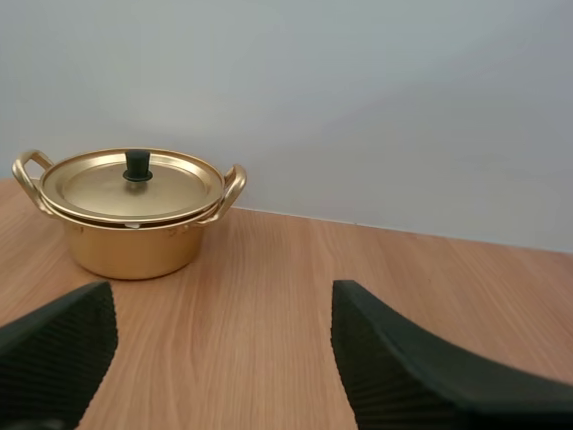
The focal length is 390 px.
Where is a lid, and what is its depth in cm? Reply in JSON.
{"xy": [116, 185], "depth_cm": 36.7}
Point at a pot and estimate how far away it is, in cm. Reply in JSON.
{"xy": [134, 209], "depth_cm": 33.3}
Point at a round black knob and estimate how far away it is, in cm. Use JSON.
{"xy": [136, 172], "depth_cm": 37.3}
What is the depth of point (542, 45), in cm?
40.8
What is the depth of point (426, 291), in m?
0.403
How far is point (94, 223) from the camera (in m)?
0.320
